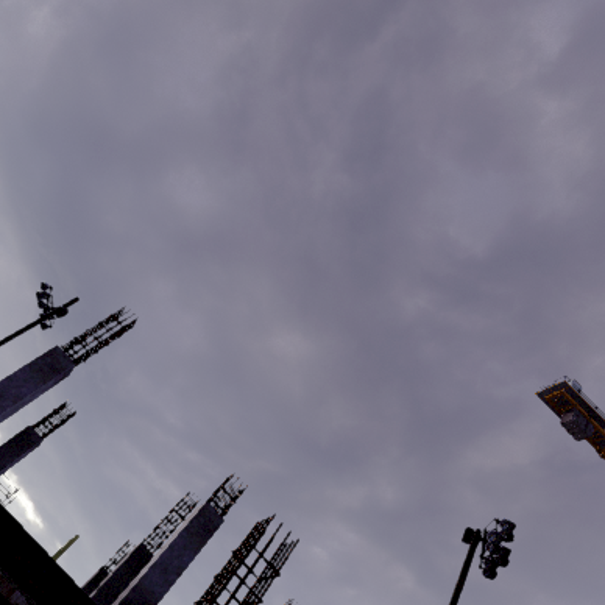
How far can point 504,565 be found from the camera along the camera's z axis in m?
21.5

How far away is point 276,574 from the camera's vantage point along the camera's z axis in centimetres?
564

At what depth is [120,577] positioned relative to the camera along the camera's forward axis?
12951 mm

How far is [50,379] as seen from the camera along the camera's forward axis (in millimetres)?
10257

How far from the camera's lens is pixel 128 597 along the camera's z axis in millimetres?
8647

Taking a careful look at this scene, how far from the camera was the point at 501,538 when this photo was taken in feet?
65.6

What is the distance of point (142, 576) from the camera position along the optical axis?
9.01 metres
